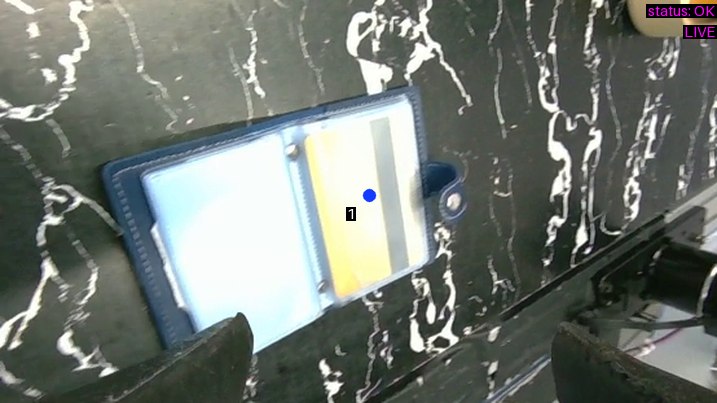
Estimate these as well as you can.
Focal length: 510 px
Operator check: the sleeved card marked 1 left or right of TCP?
Left.
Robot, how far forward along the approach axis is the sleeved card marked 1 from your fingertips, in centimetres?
11.1 centimeters.
